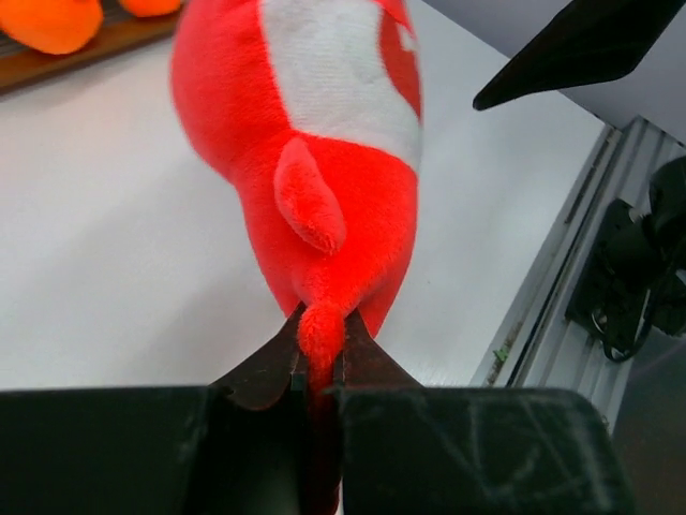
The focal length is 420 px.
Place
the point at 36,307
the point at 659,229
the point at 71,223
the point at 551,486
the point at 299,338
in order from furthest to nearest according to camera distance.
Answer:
the point at 659,229, the point at 71,223, the point at 36,307, the point at 299,338, the point at 551,486

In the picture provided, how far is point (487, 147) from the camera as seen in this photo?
51.3 cm

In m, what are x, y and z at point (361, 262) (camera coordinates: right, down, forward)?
(0.005, 0.000, 0.130)

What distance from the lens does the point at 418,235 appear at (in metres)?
0.423

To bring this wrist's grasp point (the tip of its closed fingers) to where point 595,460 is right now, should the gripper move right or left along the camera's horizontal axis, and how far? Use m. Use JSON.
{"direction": "right", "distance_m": 0.024}

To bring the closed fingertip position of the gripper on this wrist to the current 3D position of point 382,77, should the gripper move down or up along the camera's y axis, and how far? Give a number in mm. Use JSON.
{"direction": "up", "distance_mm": 80}

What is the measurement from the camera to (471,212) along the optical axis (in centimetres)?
45.5

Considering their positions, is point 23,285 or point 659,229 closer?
point 23,285

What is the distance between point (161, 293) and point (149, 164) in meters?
0.130

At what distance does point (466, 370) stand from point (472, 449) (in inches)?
14.09

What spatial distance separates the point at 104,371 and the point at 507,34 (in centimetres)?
69.1

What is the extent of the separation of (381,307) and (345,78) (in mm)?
78

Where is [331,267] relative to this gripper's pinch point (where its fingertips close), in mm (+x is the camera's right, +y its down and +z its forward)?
(2, -15, -23)

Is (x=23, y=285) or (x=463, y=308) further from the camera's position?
(x=463, y=308)

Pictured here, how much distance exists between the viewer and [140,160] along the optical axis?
383mm

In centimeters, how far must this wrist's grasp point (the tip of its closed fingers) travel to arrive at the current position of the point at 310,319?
4.1

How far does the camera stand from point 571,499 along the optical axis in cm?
2.9

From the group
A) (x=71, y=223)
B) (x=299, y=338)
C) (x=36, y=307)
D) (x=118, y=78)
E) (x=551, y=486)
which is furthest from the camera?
(x=118, y=78)

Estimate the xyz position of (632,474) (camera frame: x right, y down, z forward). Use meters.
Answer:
(0.247, 0.181, 0.357)

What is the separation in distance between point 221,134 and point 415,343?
0.270 metres

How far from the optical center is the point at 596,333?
0.413 m

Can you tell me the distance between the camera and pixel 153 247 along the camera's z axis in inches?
13.68

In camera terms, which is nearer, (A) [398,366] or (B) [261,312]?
(A) [398,366]

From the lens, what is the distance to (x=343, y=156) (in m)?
0.140

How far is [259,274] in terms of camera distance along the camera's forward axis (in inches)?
14.17

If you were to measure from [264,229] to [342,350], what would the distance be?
0.058m

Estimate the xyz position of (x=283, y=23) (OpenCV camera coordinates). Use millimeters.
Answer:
(-21, -79, 137)
